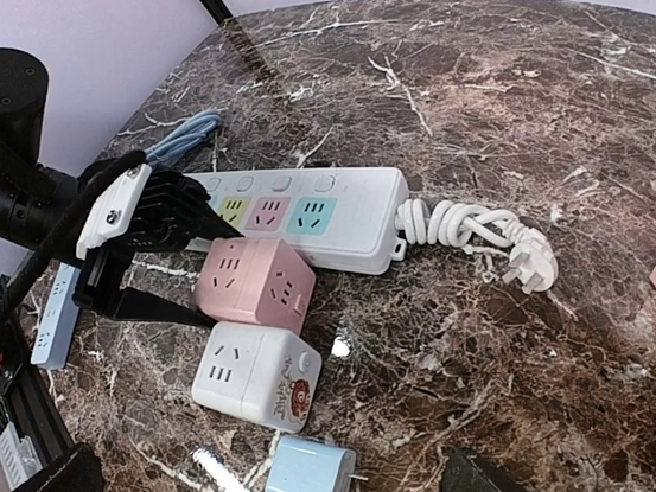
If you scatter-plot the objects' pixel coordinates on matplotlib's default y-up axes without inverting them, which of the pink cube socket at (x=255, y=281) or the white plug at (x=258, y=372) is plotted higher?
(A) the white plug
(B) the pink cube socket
A
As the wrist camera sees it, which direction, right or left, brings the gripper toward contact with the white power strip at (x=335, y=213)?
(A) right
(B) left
A
